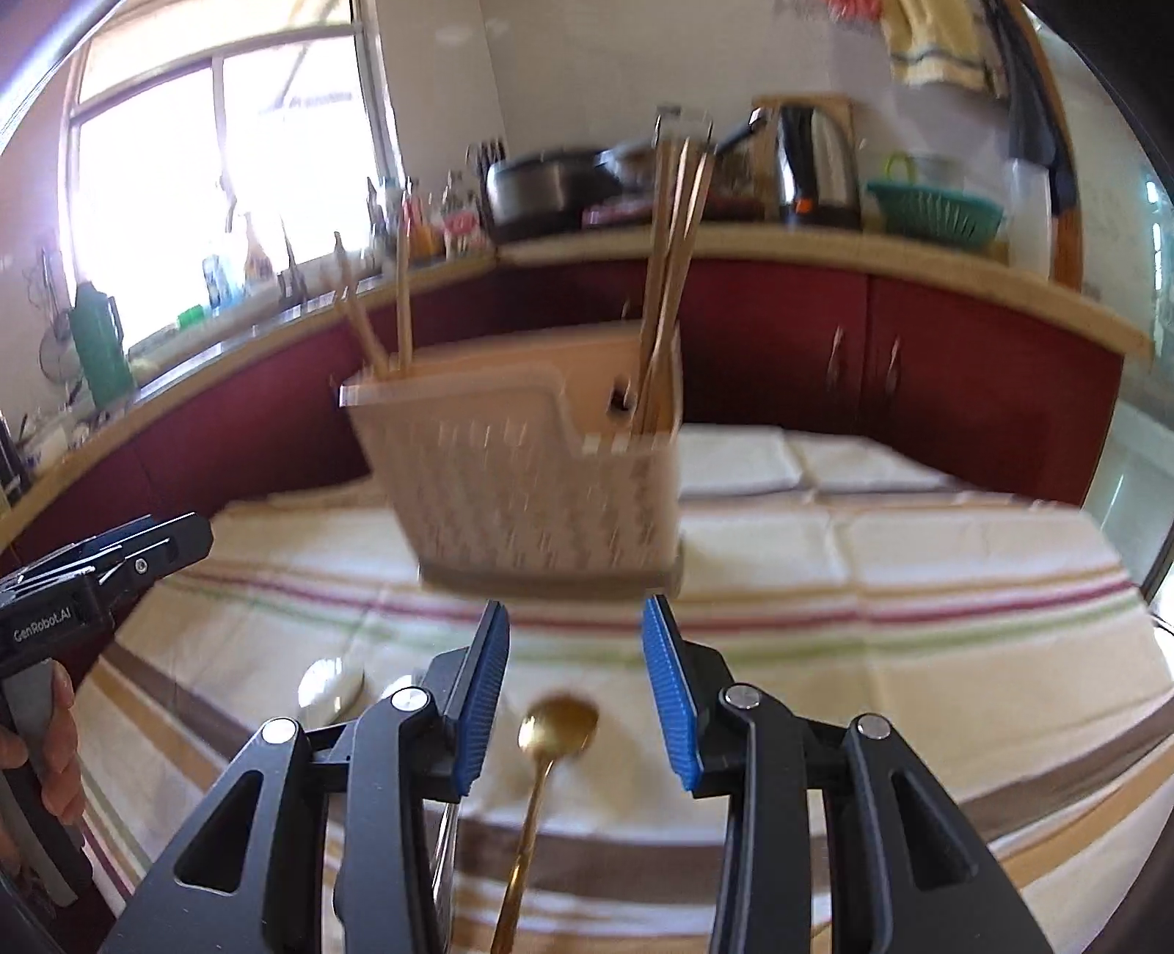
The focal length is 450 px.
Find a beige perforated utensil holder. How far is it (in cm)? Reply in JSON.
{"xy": [507, 461], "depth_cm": 22.5}
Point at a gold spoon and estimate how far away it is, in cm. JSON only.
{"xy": [556, 730], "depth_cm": 20.3}
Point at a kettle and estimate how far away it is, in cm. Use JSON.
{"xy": [817, 160], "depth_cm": 46.0}
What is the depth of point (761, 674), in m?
0.208
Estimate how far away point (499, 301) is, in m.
0.888
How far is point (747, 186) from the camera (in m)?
0.773
